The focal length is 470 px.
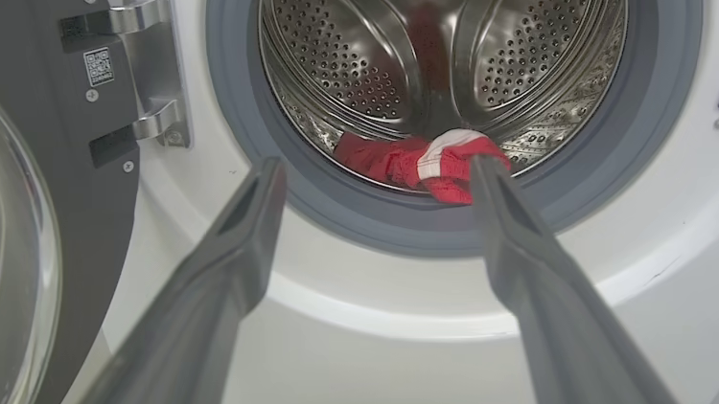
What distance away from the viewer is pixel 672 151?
341mm

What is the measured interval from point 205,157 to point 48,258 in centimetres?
19.0

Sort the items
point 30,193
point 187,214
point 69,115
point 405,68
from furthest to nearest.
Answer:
point 405,68 > point 187,214 > point 69,115 > point 30,193

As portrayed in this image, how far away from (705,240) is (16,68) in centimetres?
47.2

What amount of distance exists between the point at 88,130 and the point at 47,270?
112 millimetres

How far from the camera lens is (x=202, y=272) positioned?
0.272ft

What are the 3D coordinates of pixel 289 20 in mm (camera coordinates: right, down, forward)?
(-107, -273, 697)

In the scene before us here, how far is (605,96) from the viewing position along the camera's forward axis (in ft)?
1.212

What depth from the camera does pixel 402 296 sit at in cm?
45.4

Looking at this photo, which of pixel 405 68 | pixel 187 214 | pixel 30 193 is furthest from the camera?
pixel 405 68

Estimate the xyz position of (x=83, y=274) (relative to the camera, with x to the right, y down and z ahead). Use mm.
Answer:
(-177, 46, 321)

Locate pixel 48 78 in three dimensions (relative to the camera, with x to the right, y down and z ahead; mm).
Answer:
(-169, -67, 258)

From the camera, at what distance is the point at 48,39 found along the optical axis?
0.824ft

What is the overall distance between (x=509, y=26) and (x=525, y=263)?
676mm

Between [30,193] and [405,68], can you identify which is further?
[405,68]

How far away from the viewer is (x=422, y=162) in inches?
18.07

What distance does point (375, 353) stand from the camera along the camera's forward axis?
0.476 m

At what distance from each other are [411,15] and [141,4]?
1.457 ft

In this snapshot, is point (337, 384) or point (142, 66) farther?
point (337, 384)

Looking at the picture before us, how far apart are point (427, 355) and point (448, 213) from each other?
0.140 meters

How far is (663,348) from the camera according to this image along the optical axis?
0.433 m

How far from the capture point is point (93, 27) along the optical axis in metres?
0.281

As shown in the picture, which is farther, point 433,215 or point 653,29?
point 433,215
